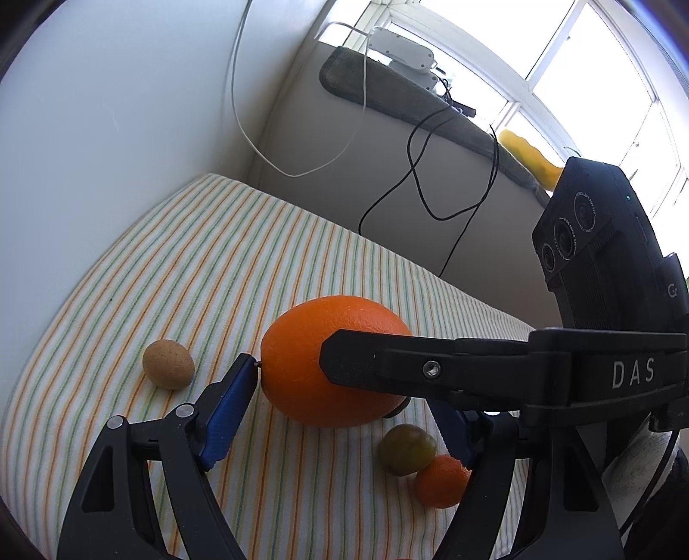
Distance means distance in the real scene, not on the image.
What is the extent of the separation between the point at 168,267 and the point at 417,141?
37.6 centimetres

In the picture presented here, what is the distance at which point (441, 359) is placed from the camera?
6.4 cm

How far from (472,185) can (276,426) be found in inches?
17.96

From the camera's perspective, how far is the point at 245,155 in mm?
352

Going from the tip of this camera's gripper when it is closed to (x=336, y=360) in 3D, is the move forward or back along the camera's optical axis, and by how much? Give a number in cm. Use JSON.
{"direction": "back", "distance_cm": 4.2}

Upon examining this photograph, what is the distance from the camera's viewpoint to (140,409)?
0.09 metres

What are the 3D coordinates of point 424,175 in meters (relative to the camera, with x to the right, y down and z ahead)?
(0.142, -0.185, 0.397)

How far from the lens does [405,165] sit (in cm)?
39.0

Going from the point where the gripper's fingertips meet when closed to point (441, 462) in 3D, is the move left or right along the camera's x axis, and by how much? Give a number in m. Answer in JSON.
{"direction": "right", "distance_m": 0.060}

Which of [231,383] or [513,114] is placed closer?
[231,383]

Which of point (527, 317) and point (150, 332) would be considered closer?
point (150, 332)

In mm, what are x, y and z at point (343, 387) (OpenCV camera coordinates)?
(2, 40, 101)

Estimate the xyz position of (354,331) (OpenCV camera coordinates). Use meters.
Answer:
(0.005, 0.015, 0.089)

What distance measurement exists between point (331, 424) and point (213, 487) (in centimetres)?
6.8

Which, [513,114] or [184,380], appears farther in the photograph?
[513,114]

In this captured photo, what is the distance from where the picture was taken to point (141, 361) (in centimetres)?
10.9

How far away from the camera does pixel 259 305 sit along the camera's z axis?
0.17 metres

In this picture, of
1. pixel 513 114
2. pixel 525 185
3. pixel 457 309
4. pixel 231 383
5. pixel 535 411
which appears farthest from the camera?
pixel 513 114

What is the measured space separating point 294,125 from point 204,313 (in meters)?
0.35

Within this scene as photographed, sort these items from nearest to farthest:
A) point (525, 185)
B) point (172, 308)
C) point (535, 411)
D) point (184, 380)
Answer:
1. point (535, 411)
2. point (184, 380)
3. point (172, 308)
4. point (525, 185)

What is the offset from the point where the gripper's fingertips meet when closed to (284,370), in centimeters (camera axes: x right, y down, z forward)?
(-2.2, 0.0, -2.6)

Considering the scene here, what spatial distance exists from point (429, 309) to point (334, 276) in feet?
0.34

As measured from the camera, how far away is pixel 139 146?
0.396 ft

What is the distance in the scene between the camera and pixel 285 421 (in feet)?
0.42

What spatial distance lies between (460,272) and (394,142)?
31.6 centimetres

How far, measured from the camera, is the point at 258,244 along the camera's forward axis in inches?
8.22

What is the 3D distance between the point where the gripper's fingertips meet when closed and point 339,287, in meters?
0.09
